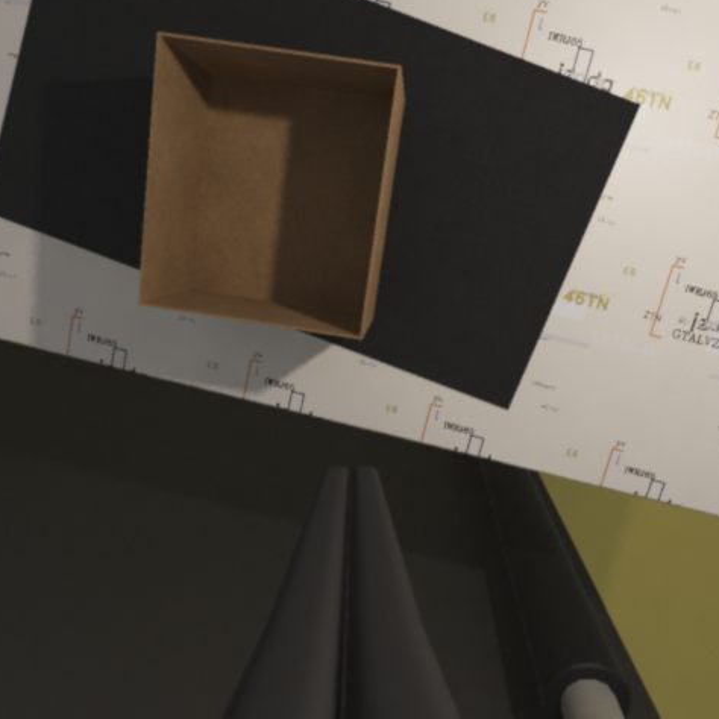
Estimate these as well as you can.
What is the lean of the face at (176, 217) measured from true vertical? Approximately 0 deg
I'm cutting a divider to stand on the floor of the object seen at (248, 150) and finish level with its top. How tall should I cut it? Approximately 4.7 in
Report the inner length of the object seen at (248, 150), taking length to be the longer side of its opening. Approximately 7.8 in
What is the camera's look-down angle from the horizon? Approximately 77 deg
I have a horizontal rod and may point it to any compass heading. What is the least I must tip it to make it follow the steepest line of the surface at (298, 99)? Approximately 0 deg
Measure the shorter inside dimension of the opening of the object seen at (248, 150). Approximately 6.9 in
